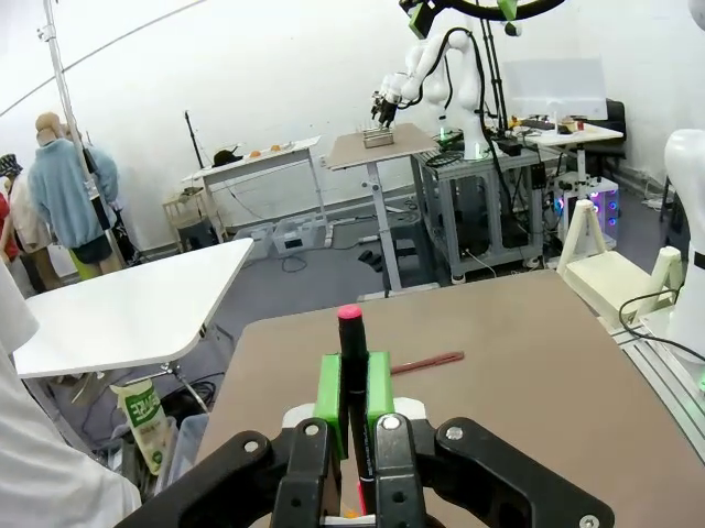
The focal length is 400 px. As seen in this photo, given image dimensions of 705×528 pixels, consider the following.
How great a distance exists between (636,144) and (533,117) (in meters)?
1.548

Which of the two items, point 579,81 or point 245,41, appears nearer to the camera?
point 579,81

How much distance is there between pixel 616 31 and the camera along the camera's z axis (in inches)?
97.89

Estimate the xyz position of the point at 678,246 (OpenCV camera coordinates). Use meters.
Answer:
(2.199, -0.163, 2.075)

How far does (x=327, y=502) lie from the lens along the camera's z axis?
0.294ft

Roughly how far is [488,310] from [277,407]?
0.367 meters

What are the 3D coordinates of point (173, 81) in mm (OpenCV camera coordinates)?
(-1850, -1943, 3502)

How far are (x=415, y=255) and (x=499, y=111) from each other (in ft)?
3.841

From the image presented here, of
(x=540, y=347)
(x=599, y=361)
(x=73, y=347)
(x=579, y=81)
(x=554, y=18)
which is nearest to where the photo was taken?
(x=599, y=361)

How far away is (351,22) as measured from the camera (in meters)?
3.333

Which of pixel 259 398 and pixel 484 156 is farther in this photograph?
pixel 484 156

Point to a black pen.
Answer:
(353, 347)

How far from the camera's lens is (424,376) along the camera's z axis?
1.744ft

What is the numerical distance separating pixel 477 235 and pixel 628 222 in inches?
55.23

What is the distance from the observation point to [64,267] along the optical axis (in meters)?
4.168

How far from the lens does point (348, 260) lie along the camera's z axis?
3.209 m

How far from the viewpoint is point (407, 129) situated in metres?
2.686

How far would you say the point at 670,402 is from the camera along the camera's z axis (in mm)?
493
